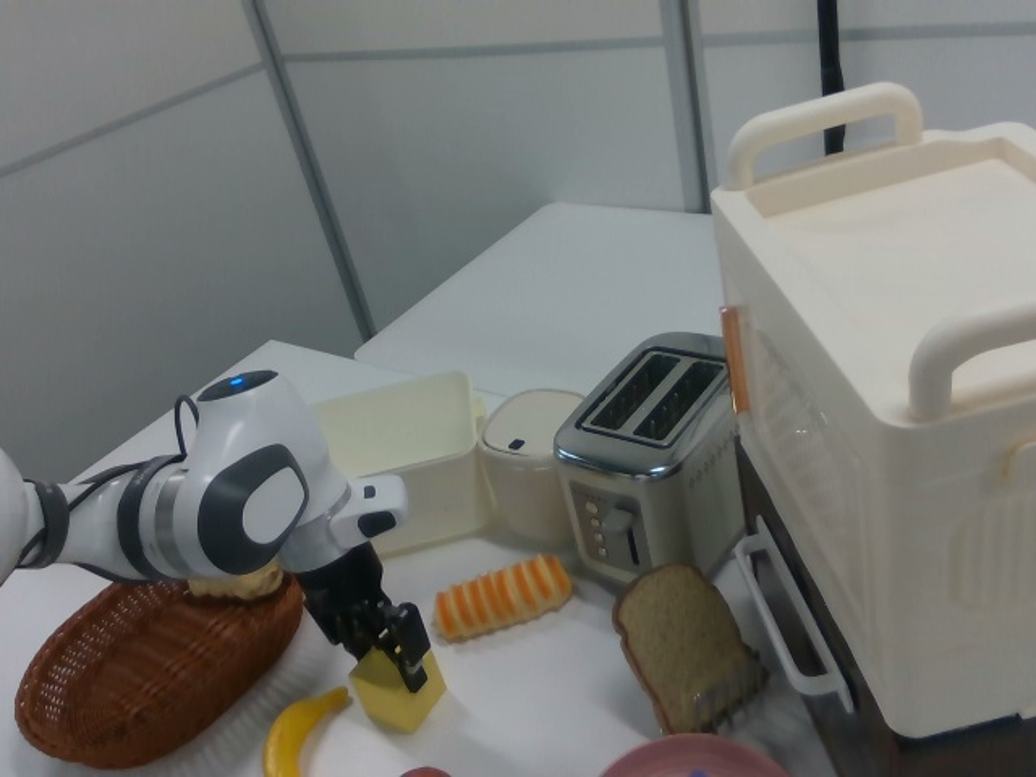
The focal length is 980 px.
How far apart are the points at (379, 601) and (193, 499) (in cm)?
23.4
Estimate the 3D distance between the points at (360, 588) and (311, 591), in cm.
4.4
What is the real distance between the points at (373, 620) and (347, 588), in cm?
4.8
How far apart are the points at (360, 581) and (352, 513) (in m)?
0.075
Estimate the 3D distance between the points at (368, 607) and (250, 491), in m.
0.205
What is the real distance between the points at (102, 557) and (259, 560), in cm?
13.0
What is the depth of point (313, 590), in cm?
89.5
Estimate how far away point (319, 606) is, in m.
0.905
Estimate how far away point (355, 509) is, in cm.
87.0
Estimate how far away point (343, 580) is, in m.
0.889
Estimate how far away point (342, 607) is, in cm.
90.0
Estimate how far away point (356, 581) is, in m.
0.897
